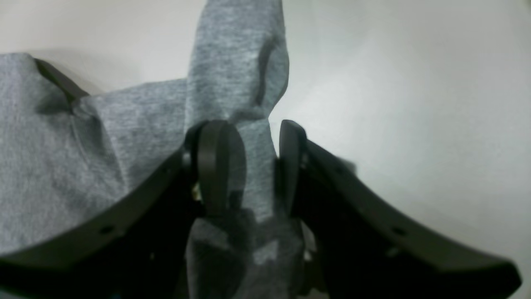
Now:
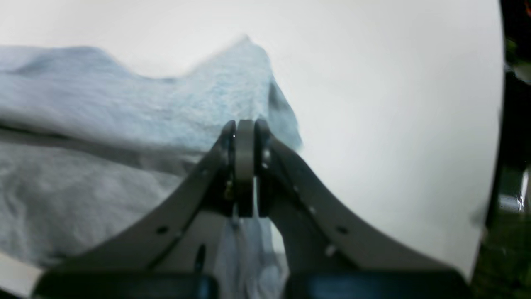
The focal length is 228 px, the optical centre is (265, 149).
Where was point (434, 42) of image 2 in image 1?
out of view
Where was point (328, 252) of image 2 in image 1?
on the gripper
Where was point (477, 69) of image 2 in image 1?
out of view
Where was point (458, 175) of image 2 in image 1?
out of view
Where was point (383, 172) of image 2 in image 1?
out of view
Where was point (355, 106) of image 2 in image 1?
out of view
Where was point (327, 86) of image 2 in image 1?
out of view
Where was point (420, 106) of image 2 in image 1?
out of view
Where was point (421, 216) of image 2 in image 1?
out of view
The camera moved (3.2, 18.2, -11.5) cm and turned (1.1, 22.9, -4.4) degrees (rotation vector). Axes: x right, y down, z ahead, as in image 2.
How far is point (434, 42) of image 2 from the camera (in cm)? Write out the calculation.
In image 1: out of view, so can't triangulate
Depth ≈ 27.0 cm
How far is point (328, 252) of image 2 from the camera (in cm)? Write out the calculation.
In image 1: it moves with the camera, so can't triangulate
Depth ≈ 5.5 cm
